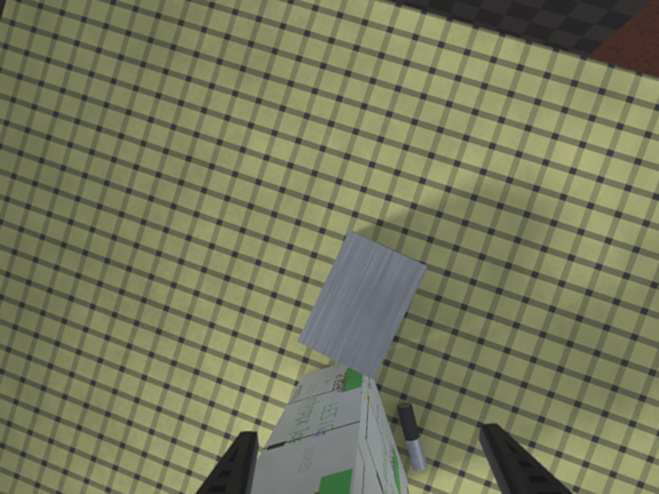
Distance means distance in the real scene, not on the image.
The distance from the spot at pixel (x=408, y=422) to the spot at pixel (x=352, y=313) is 10.4 cm.
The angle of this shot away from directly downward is 6°.
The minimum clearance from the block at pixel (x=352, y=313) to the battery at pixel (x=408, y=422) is 4.0 cm.
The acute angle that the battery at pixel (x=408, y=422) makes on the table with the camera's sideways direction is 76°.
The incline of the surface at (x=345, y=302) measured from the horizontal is 0°.
